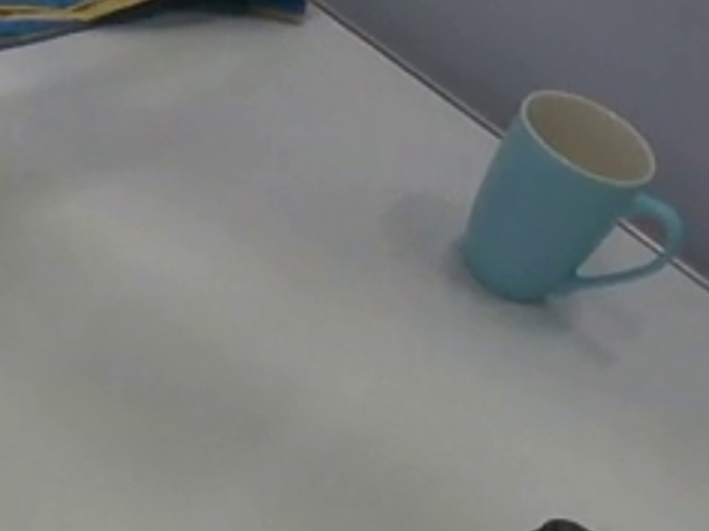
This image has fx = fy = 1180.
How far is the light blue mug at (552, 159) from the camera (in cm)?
67.7
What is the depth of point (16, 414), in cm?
52.9
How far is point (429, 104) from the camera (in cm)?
83.3
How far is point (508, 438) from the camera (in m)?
0.623
